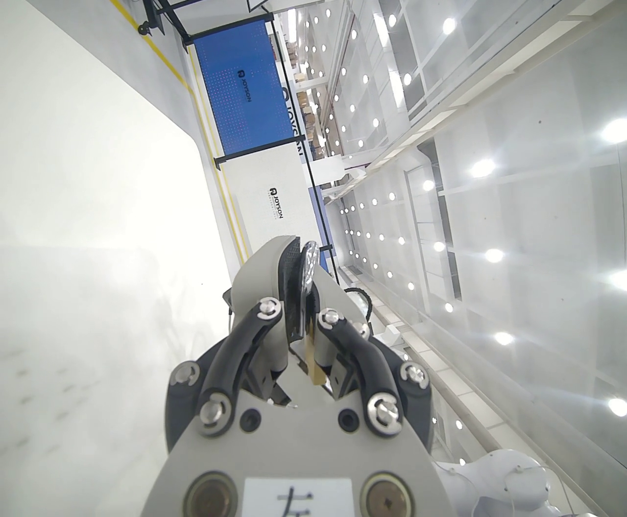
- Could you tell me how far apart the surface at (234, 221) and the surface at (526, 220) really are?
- 741 cm
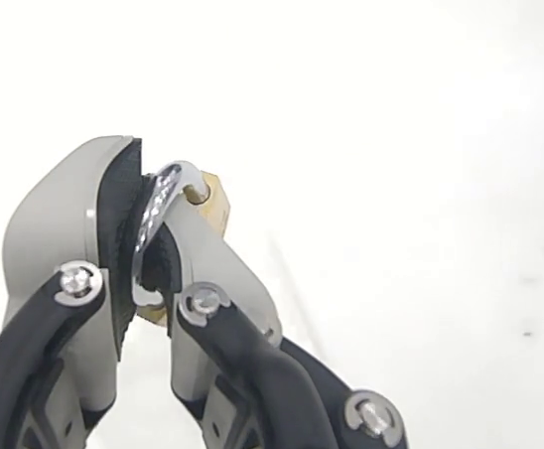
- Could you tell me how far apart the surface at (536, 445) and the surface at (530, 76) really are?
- 19 cm
